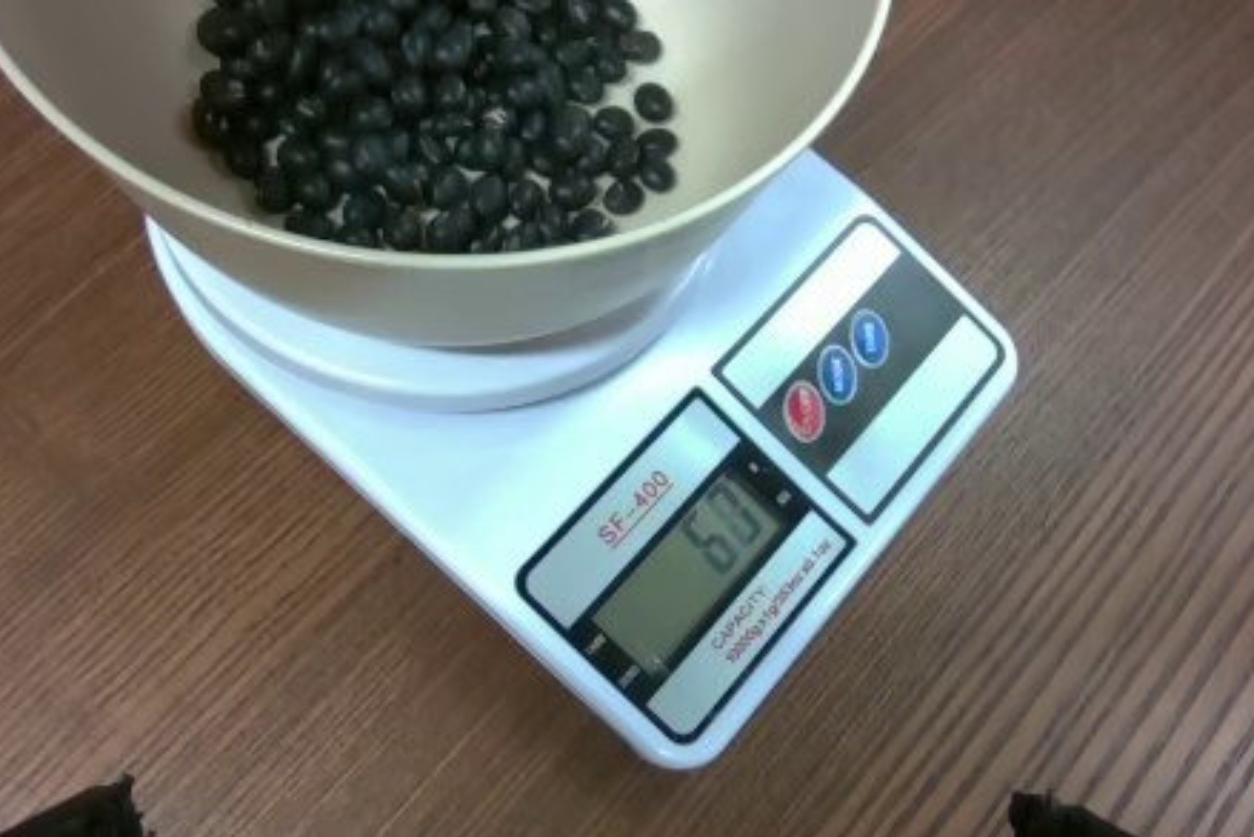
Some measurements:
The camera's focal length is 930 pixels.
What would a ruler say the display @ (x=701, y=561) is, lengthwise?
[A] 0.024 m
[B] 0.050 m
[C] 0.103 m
B
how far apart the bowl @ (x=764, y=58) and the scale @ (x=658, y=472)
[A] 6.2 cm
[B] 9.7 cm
B
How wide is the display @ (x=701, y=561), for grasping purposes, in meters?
0.020 m
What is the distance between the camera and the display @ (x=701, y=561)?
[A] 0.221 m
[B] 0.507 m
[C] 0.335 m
A
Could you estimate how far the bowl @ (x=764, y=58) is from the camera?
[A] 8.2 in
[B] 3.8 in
A
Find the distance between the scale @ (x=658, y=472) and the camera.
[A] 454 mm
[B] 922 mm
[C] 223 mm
C
